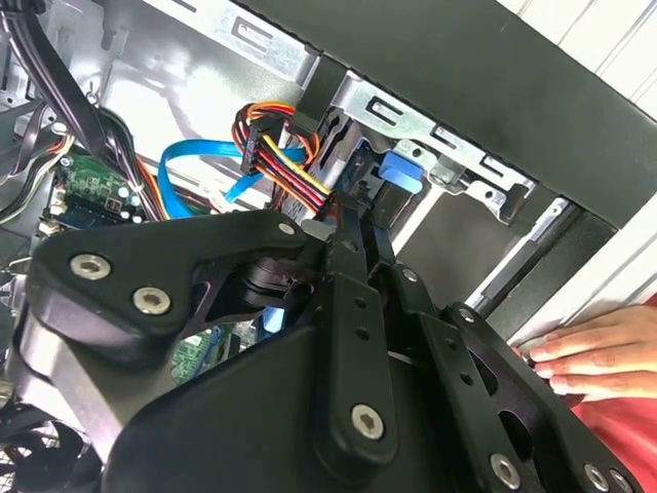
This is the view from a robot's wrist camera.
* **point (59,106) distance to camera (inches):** 6.6
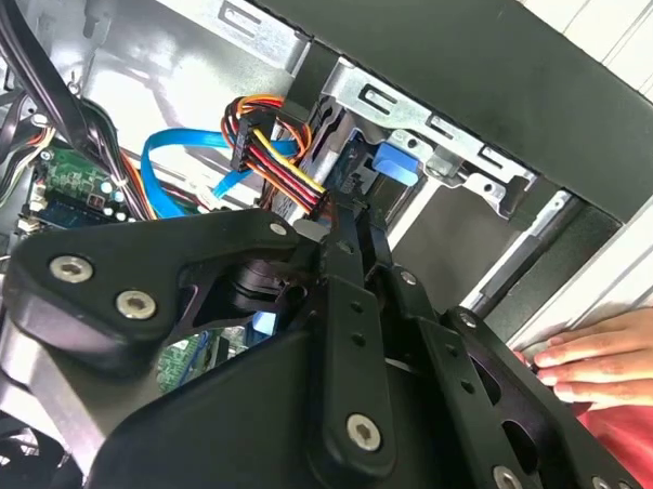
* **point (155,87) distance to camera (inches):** 11.3
